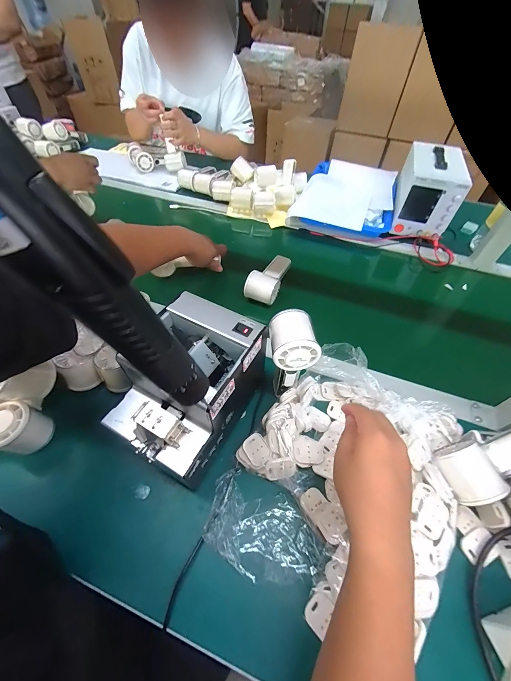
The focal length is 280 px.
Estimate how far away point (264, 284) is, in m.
0.532
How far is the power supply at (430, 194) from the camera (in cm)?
72.8
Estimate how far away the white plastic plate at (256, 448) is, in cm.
36.7
